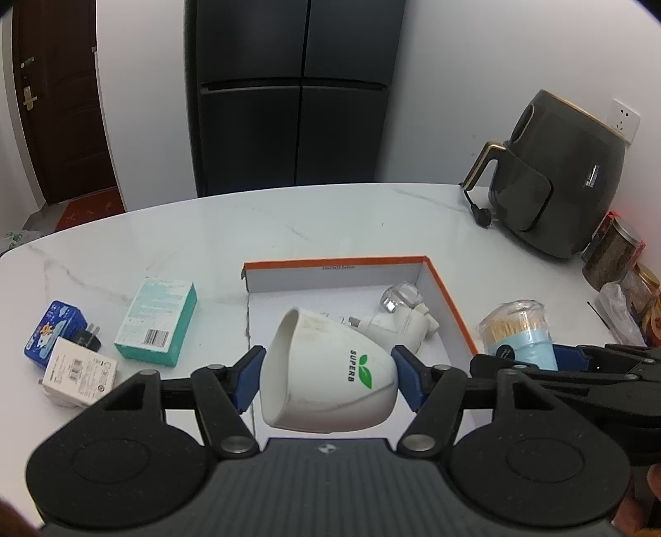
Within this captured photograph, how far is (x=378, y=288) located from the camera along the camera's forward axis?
1.309ft

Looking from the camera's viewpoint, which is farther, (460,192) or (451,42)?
(451,42)

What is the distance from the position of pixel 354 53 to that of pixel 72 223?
1.945 metres

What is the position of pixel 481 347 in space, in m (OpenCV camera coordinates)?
(0.189, 0.080, 0.349)

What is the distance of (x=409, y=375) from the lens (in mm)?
119

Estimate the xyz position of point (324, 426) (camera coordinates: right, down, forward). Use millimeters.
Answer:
(-3, 58, 115)

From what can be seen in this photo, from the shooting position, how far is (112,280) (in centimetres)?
36.1

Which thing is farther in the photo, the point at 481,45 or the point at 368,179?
the point at 368,179

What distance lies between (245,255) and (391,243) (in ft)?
0.730

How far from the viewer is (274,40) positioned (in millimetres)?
880

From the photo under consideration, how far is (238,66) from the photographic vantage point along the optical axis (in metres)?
0.913

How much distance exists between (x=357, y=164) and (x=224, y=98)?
701 millimetres

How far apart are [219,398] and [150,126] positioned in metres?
1.251

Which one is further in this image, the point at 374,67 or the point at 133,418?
the point at 374,67

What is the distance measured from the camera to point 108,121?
82.7 cm

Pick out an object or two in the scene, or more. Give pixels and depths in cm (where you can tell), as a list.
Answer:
- white cup (327, 371): 11.2 cm
- blue packet (54, 330)
- orange-edged box (433, 294): 36.9 cm
- white plug adapter (396, 326): 29.8 cm
- white charger (78, 371): 22.3 cm
- marble table (289, 223): 48.4 cm

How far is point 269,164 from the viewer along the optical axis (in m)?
1.269

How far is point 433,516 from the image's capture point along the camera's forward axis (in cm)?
3.8
